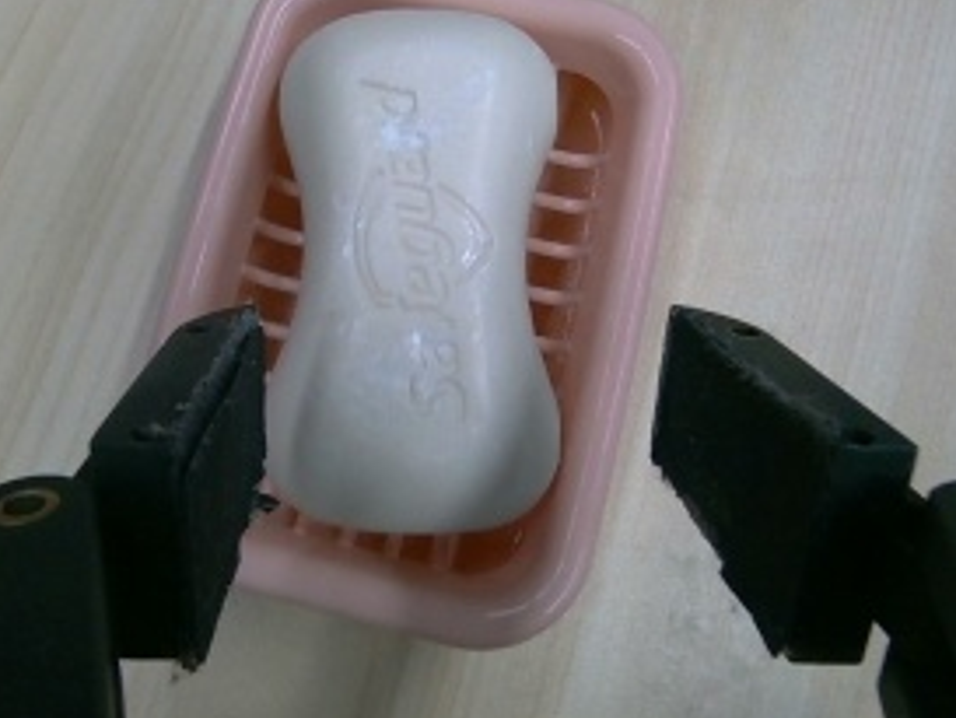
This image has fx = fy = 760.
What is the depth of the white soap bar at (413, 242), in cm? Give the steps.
True size ≈ 8.7 cm
Opposite edges: (413, 12), (413, 530)
Size in the image = 530 − 12 = 518 px
Distance = focal length × true size / size in the image = 760 × 8.7 / 518 = 12.8 cm
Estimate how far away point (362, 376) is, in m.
0.12
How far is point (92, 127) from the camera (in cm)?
17.9
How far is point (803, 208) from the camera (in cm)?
17.0
